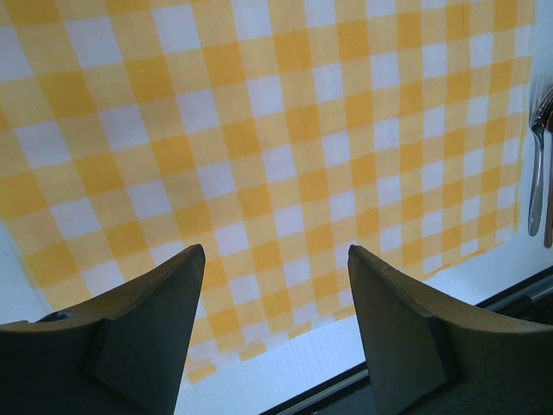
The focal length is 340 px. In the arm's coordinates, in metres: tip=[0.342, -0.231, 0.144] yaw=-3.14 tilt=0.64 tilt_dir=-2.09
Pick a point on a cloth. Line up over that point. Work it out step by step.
Cloth: pixel (273, 133)
Where the gripper would land: (222, 185)
Offset right in the picture: about 0.041 m
Offset up in the picture: about 0.037 m
Picture right, in the arm's axes = (cos(yaw), sin(yaw)) = (cos(-3.14), sin(-3.14)) = (-1.000, -0.002)
Picture up, in the arm's axes = (-sin(yaw), cos(yaw)) = (0.002, -1.000)
Move = offset right * picture right + offset up * picture up = 0.041 * (-1.000, -0.002) + 0.037 * (0.002, -1.000) = (-0.041, -0.037) m
Target = tip + move = (0.342, -0.231) + (-0.041, -0.037) = (0.301, -0.268) m
Length of the move = sqrt((-0.041)^2 + (-0.037)^2) = 0.055 m
Already lined up (within 0.02 m)? 0.055 >= 0.02, so no
